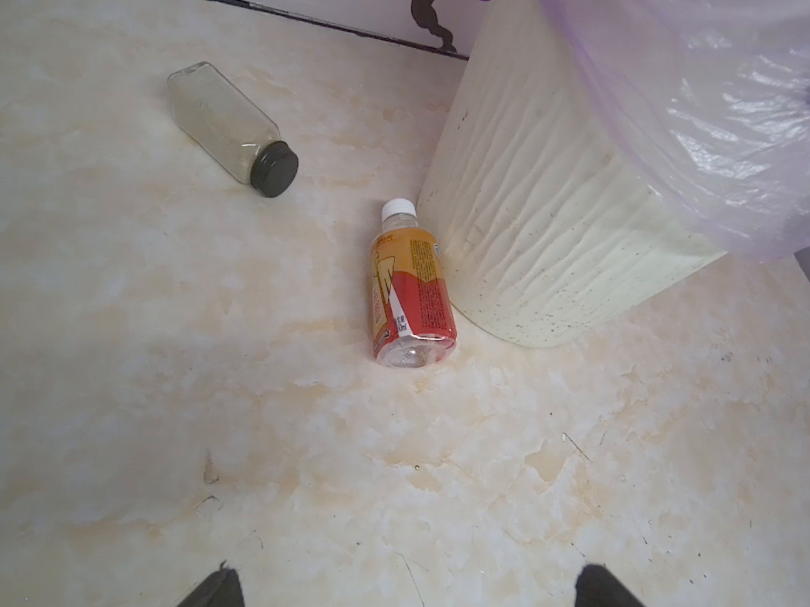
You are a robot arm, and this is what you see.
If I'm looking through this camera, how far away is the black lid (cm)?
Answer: 34 centimeters
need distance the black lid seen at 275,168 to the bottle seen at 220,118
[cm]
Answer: 5 centimeters
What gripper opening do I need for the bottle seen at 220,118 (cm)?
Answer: 5 centimeters
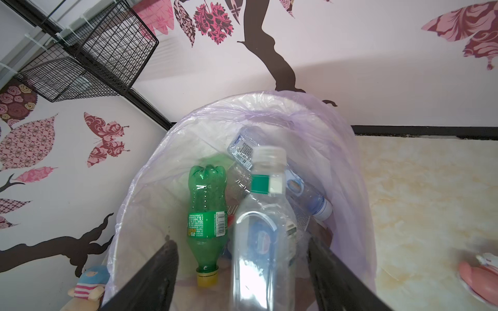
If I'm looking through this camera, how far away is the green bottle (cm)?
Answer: 26 centimeters
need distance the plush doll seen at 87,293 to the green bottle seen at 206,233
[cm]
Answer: 52 centimeters
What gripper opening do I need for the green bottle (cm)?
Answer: 6 centimeters
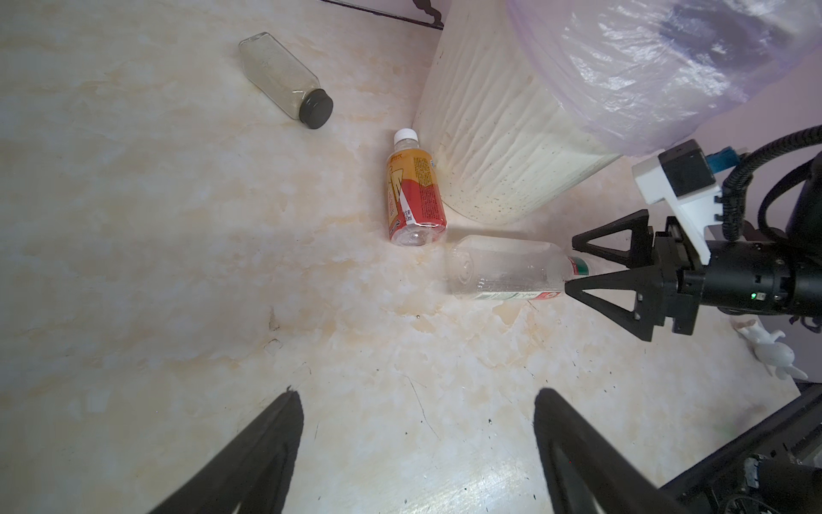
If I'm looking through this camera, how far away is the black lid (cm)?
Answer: 33 centimeters
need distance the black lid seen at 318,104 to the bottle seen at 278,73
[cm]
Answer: 5 centimeters
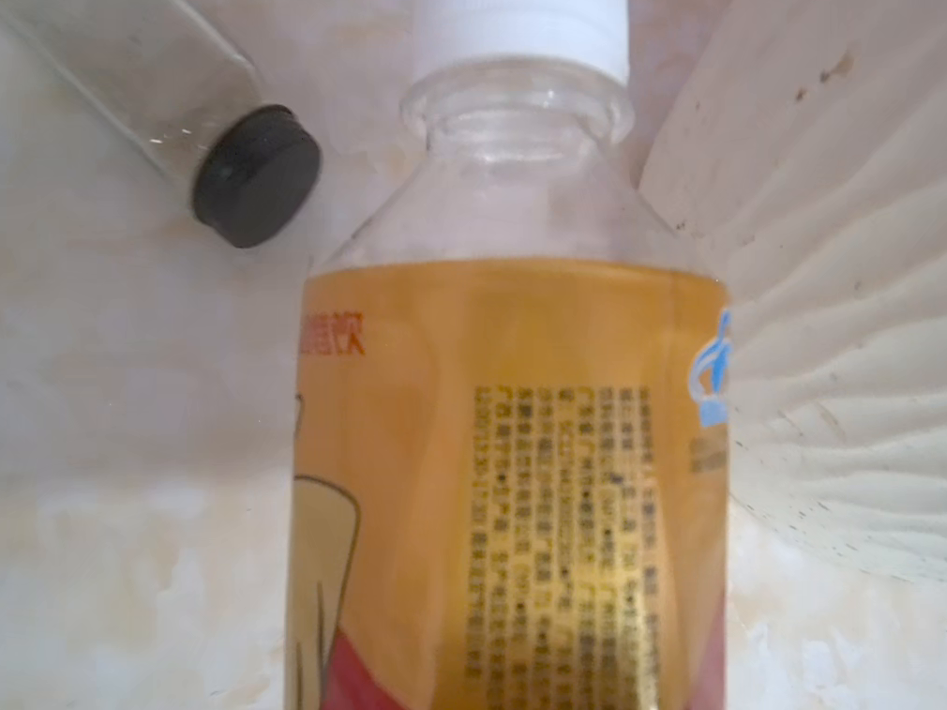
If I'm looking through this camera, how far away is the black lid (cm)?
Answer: 18 centimeters
